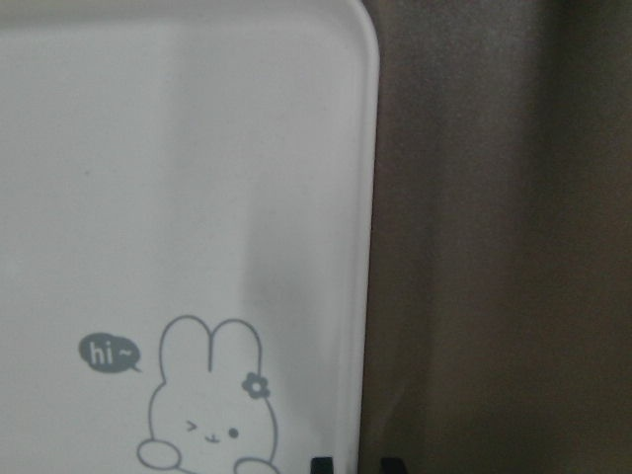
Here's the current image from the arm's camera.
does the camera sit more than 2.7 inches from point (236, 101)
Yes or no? yes
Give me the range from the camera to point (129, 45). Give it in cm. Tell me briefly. The distance from the camera to point (129, 45) is 17.9 centimetres.
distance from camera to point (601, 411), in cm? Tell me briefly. The depth of point (601, 411) is 14.0 centimetres.
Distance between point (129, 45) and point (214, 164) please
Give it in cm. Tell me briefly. Measured point to point, point (129, 45) and point (214, 164) are 6.0 centimetres apart.
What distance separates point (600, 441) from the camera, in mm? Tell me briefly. Point (600, 441) appears at a camera distance of 141 millimetres.
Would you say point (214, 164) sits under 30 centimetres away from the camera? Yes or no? yes
